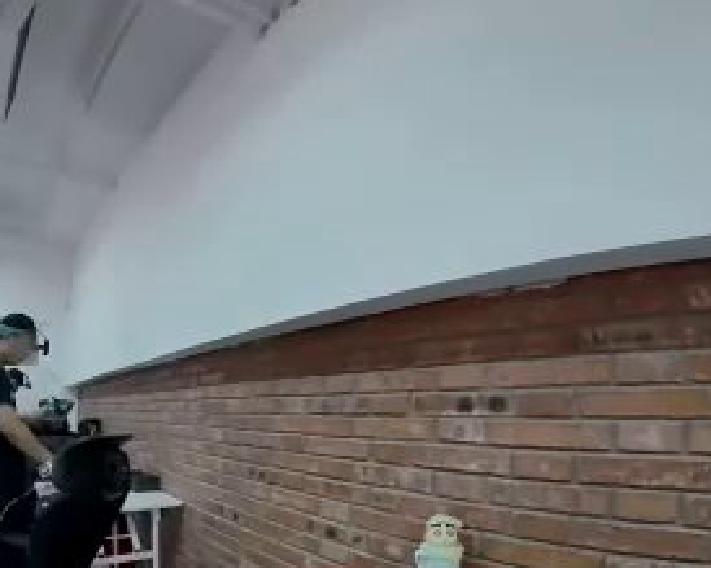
How far from the camera would you say the brick wall at pixel 660,424 is in centimeters? Just the number.
55.1

So how far away from us is the spot at pixel 198,128 in this picture in centimeters? Just the number.
197.5

The spot at pixel 361,219 is how far from the camera in centimeters? Just the number.
97.9

Tell me: the spot at pixel 336,315 or the person at pixel 1,424, which is nearer the camera?
spot at pixel 336,315

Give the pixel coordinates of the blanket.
Not found.

